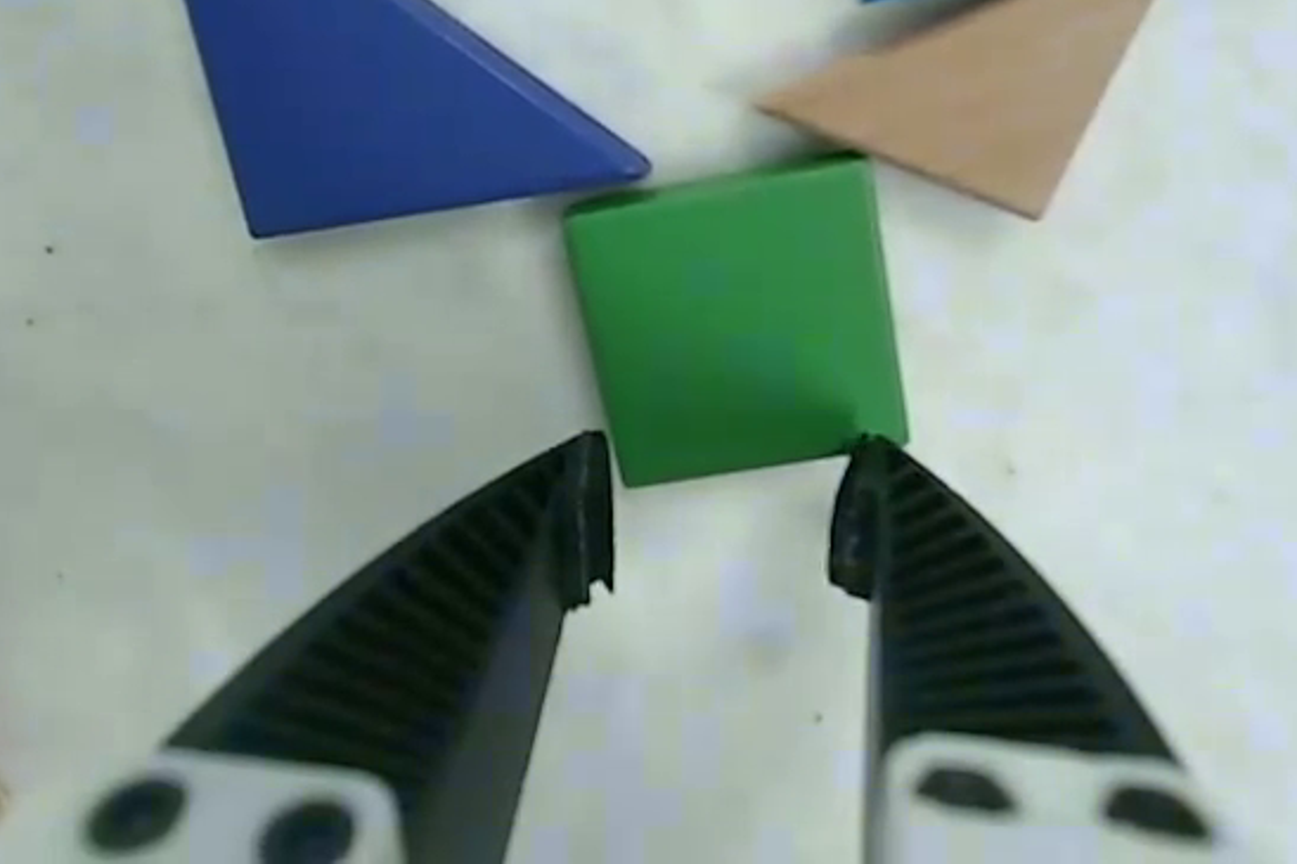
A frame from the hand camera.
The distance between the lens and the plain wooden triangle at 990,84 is 0.113 meters.
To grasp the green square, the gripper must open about 0.035 meters.
